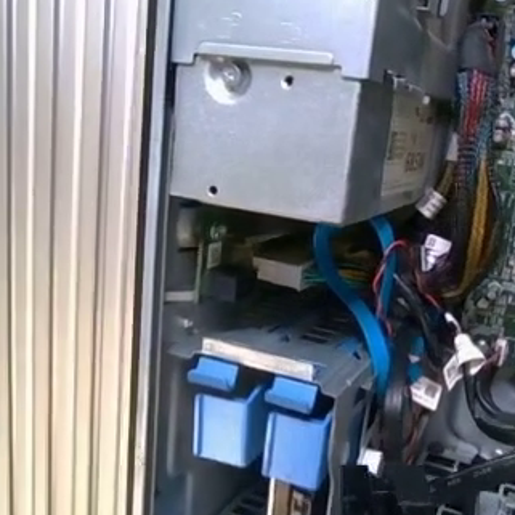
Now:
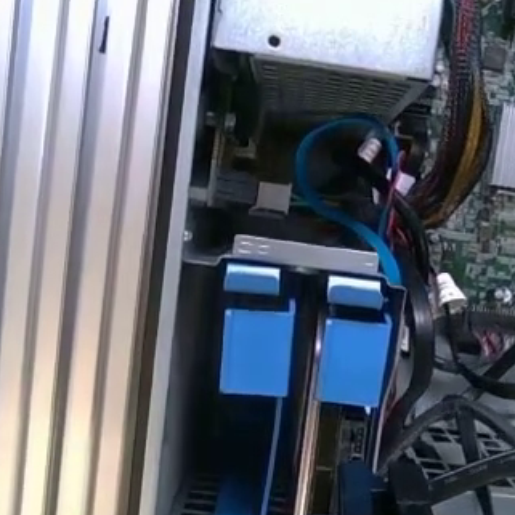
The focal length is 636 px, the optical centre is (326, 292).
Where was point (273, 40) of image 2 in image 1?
[212, 189]
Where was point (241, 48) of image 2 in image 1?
[188, 196]
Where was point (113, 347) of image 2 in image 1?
hidden
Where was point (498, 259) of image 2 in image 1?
out of view
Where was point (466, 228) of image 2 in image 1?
out of view
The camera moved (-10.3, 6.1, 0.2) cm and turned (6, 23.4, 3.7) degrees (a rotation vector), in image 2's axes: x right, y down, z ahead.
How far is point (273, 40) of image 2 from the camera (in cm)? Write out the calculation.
Same point in image 1: (212, 189)
Lens distortion: small
Without the rotation = (212, 189) rotated by (-6, -23.4, -3.7) degrees = (-98, 263)
Parallax in x = -98 - 273 = -371 px
Pixels from centre = -98 - 326 = -424 px
Depth = (focal length * move right - pixels from centre * move ahead) / parallax = (636 * (-10.3) - (-424) * 0.2) / (-371) = (-6550.8 - (-84.8)) / (-371) = -6466 / (-371) = 17.4 cm
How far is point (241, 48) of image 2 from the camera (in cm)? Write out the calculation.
Same point in image 1: (188, 196)
Lens distortion: small
Without the rotation = (188, 196) rotated by (-6, -23.4, -3.7) degrees = (-132, 272)
Parallax in x = -132 - 241 = -373 px
Pixels from centre = -132 - 326 = -458 px
Depth = (focal length * move right - pixels from centre * move ahead) / parallax = (636 * (-10.3) - (-458) * 0.2) / (-373) = (-6550.8 - (-91.6)) / (-373) = -6459.2 / (-373) = 17.3 cm
